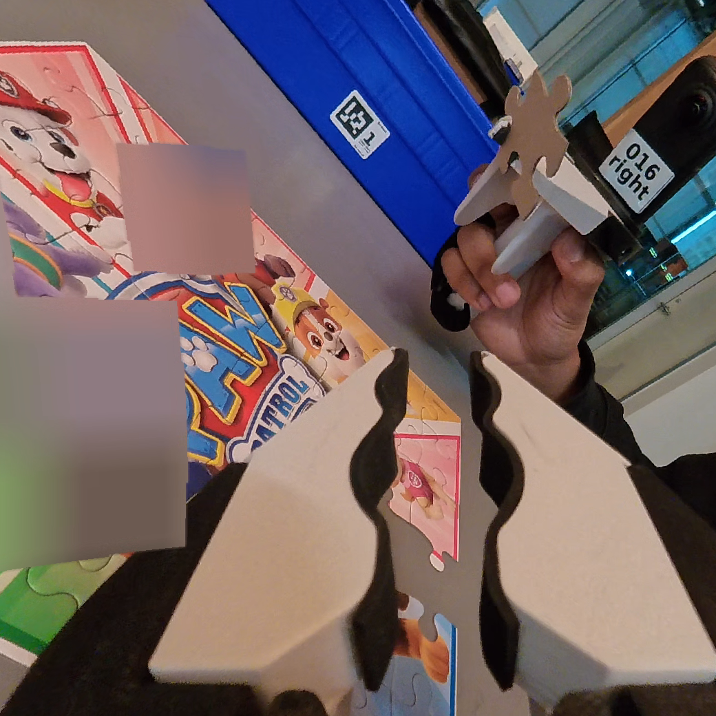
The distance between the camera and the assembled cartoon jigsaw at x=245, y=344 comes out to 233mm.
Measured in 3D, the distance from the assembled cartoon jigsaw at x=245, y=344 to the point at x=219, y=42 is 289mm.
The distance between the camera and the point at x=691, y=68 comes out to 284mm.
